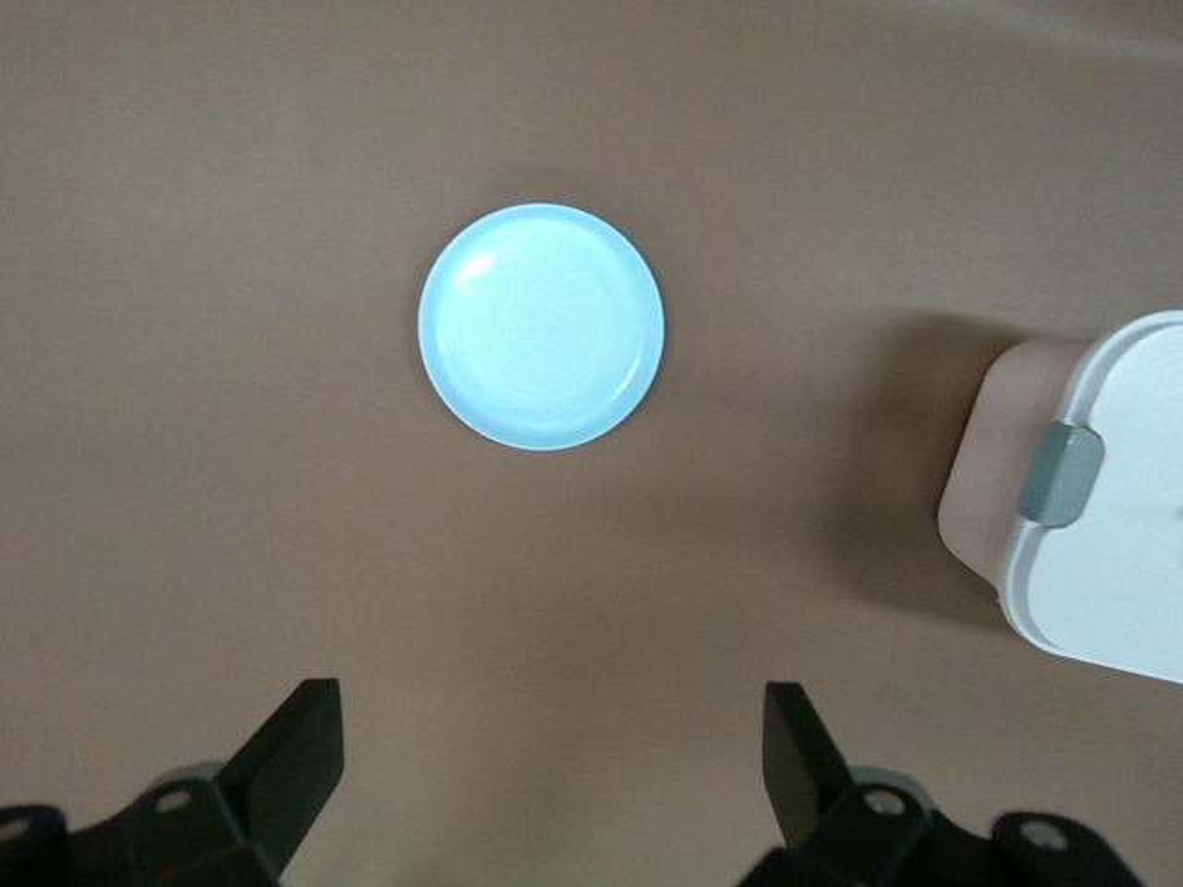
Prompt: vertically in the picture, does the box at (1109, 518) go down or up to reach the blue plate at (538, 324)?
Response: Up

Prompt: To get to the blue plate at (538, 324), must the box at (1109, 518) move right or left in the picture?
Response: Left

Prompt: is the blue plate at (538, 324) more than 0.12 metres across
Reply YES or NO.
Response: YES

